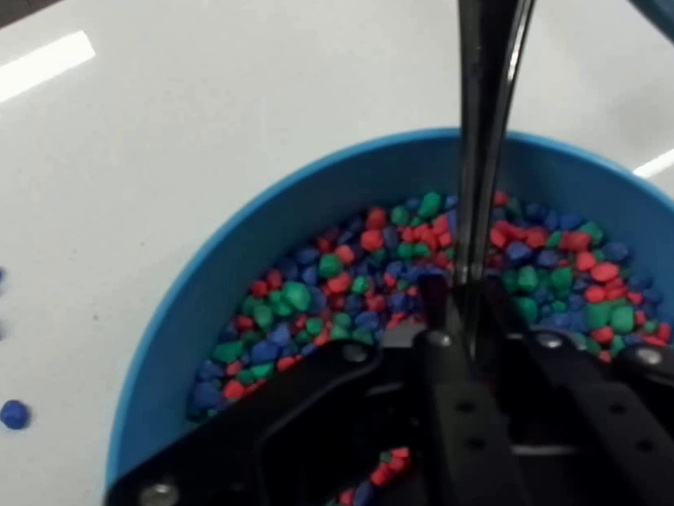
Judging by eye, the spoon at <480, 88> is 134 mm from the camera.
The estimated distance from point <130, 395> to the spoon at <480, 88> is 108 mm.
In camera coordinates, point <600, 52> has a depth of 225 mm.
Looking through the camera, point <253, 133> is about 217 mm away.
The camera sees point <639, 321> at a depth of 173 mm.
